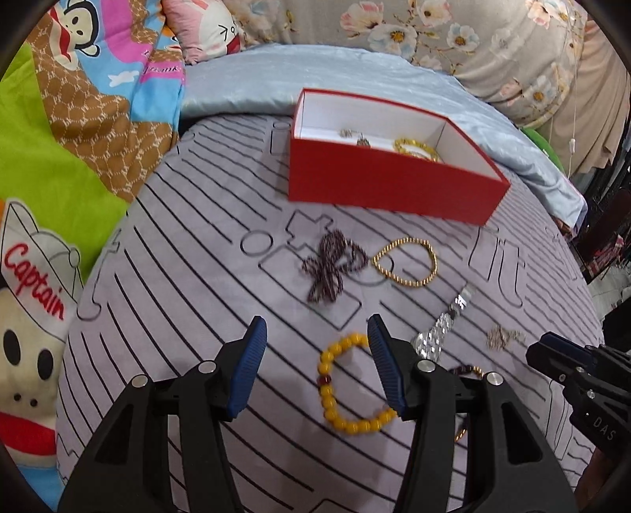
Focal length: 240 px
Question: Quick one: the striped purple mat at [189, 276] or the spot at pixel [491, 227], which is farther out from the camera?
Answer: The spot at pixel [491, 227]

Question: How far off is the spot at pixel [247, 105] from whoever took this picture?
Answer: Approximately 32.0 centimeters

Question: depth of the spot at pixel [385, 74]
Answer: Approximately 60.2 centimeters

